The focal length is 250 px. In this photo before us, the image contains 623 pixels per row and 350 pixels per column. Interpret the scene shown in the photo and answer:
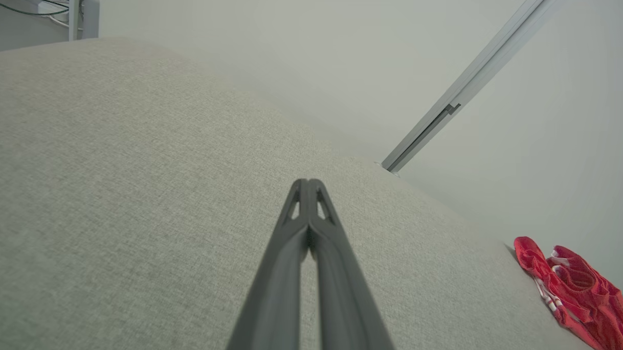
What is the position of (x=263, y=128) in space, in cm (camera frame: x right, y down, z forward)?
(-6.9, -6.8, 36.2)

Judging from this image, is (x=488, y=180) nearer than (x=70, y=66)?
No

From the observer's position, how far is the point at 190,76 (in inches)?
14.88

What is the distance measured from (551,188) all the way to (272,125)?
0.864m

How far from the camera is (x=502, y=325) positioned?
29.6 cm

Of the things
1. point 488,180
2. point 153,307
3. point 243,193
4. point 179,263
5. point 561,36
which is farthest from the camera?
point 488,180

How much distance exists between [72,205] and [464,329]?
1.220ft

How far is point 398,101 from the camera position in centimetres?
67.6

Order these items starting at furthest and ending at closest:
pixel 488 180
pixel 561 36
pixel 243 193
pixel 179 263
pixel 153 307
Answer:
pixel 488 180
pixel 561 36
pixel 243 193
pixel 179 263
pixel 153 307

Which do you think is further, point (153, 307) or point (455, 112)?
point (455, 112)

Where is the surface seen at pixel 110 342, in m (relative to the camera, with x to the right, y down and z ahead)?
(-0.112, 0.094, 0.136)

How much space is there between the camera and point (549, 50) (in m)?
0.547

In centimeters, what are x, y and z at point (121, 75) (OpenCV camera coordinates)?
(-23.3, -12.2, 29.9)

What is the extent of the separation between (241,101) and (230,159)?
0.520ft

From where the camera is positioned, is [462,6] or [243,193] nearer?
[243,193]

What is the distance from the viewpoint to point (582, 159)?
25.94 inches

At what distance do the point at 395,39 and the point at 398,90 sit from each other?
127 mm

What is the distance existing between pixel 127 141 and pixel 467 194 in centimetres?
88.6

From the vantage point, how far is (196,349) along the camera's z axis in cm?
15.2

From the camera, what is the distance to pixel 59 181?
0.584ft

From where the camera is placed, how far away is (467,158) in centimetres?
73.0

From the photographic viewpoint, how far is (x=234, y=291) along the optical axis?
0.183 metres

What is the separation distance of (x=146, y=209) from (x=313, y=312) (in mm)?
153
